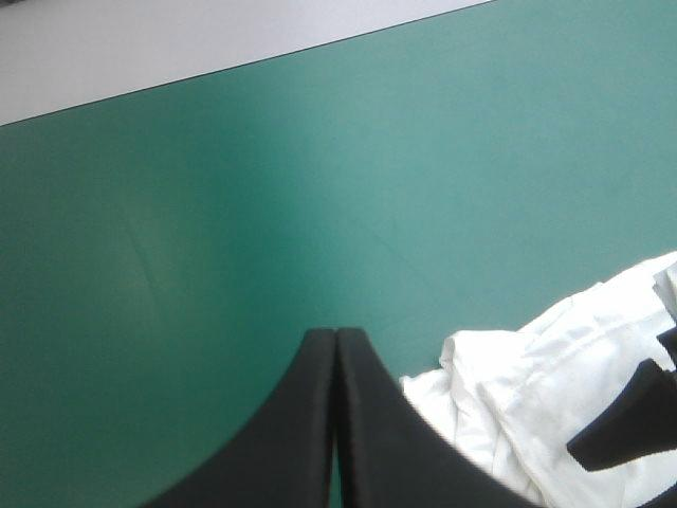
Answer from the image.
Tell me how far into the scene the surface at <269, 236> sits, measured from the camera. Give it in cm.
Roughly 49.1 centimetres from the viewpoint.
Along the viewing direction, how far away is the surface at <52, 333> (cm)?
Roughly 47.3 centimetres.
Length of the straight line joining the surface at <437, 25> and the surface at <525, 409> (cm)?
I'd say 40.4 centimetres.
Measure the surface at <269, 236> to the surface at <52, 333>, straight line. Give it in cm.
It's about 21.1 centimetres.
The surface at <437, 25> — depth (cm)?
About 58.0 centimetres from the camera.
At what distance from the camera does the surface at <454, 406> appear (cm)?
I'd say 39.8 centimetres.
